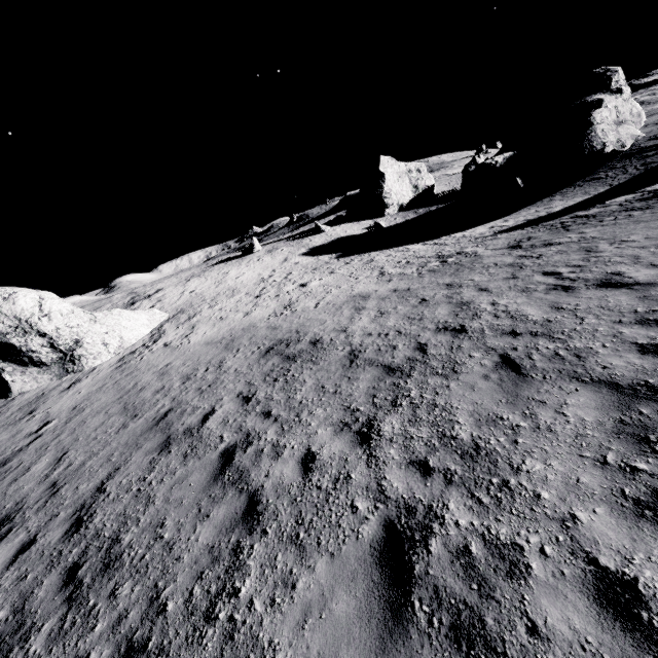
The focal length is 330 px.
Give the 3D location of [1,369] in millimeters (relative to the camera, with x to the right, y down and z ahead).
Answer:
(-15824, 1962, 15898)

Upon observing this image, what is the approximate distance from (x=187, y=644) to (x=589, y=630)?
3959 millimetres

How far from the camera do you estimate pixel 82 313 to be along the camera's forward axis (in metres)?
17.8

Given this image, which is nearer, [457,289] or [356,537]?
[356,537]

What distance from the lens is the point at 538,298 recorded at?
8.54m

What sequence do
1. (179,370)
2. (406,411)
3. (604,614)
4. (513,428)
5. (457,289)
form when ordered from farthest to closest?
(179,370)
(457,289)
(406,411)
(513,428)
(604,614)

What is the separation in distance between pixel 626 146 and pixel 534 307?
1248 inches

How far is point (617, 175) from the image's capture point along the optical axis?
80.9ft

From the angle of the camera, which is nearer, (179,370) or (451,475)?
(451,475)

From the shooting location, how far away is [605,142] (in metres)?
27.3

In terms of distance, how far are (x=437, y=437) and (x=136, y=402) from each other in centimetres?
1046

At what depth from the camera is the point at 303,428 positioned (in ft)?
22.1

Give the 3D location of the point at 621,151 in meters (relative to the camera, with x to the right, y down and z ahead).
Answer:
(24.75, -15.01, 27.84)

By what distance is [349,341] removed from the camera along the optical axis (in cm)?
1026

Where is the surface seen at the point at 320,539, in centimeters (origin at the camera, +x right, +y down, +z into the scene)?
(-11, 271, 424)

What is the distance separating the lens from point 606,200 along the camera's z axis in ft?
63.0

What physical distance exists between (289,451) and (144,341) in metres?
16.0

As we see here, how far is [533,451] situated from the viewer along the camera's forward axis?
169 inches

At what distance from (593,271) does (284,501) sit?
9664mm

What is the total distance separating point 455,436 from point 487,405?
86 cm

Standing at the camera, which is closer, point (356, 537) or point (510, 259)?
point (356, 537)

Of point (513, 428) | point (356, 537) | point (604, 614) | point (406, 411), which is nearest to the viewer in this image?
point (604, 614)

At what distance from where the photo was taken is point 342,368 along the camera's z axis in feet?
28.5
